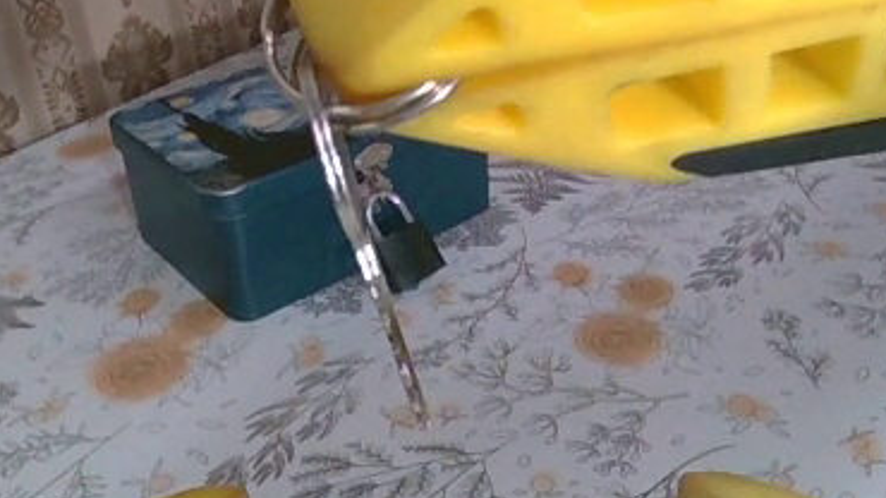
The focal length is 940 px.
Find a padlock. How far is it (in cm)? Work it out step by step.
Pixel: (408, 250)
Endpoints: (376, 191), (421, 281)
Apparent size = √((421 − 376)² + (281 − 191)²) = 101 px
Physical size ≈ 5.1 cm
Distance from the camera = focal length × physical size ÷ apparent size = 940 × 5.1 ÷ 101 = 47.5 cm
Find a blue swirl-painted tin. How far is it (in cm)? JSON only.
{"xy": [255, 238], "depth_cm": 43.6}
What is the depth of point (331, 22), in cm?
7.8
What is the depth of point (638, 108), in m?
0.09
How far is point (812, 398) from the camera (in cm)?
38.7
